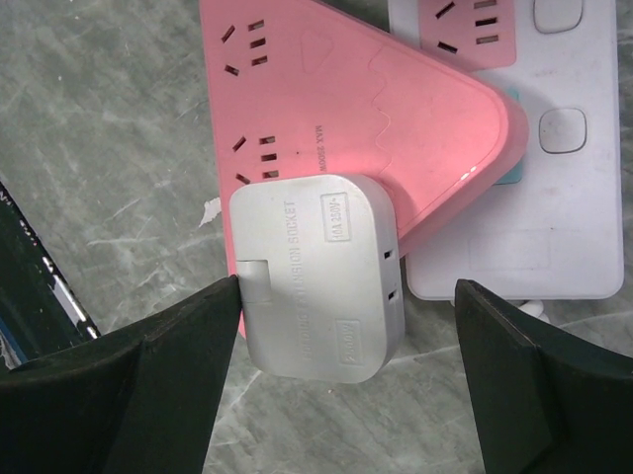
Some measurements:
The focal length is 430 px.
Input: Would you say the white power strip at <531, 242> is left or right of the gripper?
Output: right
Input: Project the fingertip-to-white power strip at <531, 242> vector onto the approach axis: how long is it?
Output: 1.7 cm
